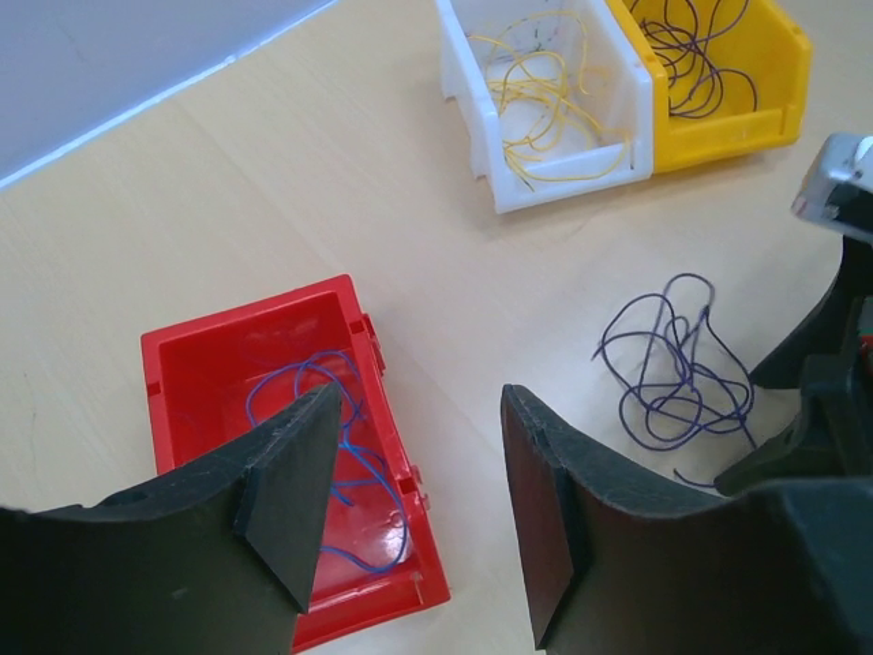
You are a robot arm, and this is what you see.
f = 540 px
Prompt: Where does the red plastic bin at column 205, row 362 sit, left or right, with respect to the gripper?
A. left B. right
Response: A

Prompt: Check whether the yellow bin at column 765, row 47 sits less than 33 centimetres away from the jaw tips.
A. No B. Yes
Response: A

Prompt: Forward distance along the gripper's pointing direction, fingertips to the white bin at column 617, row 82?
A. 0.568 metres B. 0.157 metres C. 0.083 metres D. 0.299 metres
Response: D

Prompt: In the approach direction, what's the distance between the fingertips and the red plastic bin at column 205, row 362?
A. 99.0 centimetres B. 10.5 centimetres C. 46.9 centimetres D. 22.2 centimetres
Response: B

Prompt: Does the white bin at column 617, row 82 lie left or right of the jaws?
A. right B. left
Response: A

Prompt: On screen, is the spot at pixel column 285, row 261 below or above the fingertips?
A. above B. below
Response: A

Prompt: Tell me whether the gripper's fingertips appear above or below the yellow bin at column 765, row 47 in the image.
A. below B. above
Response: A

